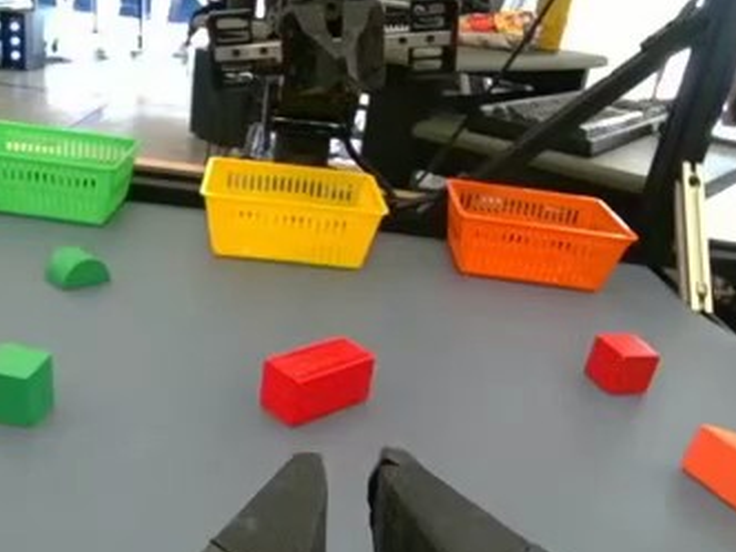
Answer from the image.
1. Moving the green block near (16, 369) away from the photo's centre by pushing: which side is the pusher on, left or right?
right
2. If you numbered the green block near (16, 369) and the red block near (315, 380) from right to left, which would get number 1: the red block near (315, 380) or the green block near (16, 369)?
the red block
